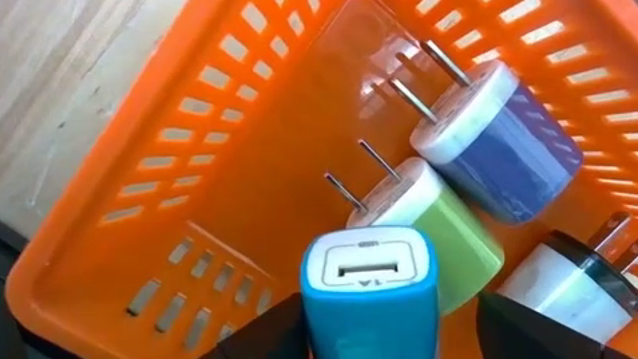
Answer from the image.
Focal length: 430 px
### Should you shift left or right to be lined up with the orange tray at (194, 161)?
Left, judging by the image.

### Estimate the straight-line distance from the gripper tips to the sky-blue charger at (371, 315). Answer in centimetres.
I estimate 3.0 centimetres.

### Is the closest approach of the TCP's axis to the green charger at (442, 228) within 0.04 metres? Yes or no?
Yes

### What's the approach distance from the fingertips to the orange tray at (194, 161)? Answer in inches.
0.4 inches from the fingertips.

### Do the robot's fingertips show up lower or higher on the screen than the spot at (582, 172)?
The robot's fingertips are lower in the picture.

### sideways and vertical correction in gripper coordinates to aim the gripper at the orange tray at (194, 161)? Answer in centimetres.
Shift 5.1 centimetres to the left and 3.5 centimetres up.

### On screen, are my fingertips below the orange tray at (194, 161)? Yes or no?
Yes.

